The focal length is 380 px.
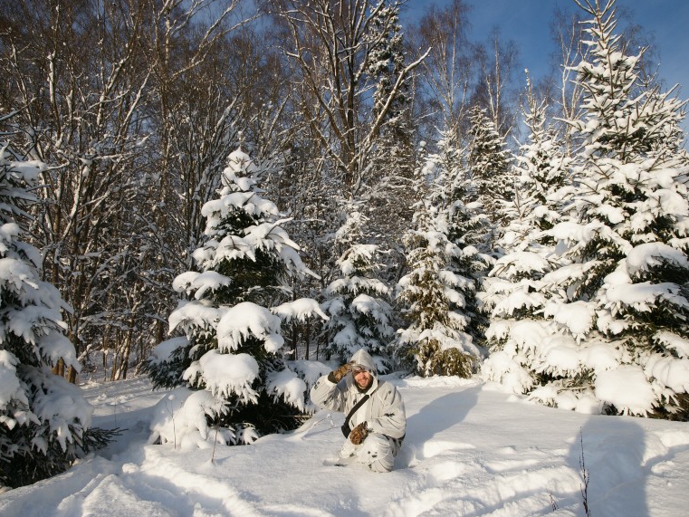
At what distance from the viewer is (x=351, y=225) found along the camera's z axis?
12210 mm

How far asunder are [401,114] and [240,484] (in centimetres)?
1639

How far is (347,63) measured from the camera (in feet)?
53.0

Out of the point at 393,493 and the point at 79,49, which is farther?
the point at 79,49

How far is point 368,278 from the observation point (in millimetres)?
12151

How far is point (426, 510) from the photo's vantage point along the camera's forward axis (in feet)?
9.14

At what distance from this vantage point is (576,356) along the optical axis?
20.1 ft

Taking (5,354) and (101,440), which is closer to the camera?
(5,354)

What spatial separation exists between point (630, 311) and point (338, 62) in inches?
541

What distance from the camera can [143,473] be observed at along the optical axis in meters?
3.94

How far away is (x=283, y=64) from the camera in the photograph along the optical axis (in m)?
13.4

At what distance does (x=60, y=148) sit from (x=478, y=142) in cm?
1697

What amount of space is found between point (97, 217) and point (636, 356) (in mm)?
11594

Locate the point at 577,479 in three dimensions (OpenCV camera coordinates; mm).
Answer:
(1950, 1847, 3048)

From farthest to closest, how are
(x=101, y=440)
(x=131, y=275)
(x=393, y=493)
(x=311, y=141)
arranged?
(x=311, y=141), (x=131, y=275), (x=101, y=440), (x=393, y=493)

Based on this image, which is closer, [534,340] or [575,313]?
[575,313]

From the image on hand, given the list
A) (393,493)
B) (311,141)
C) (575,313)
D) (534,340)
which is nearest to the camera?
(393,493)

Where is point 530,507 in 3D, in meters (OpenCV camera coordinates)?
(1.34, 1.79, 2.63)

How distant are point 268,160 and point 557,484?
7.76 meters

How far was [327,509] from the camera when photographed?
2850 mm

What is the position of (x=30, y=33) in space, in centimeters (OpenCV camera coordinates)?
(-605, -433, 776)

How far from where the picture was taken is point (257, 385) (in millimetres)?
5215

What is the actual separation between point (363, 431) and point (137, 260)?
11.4m
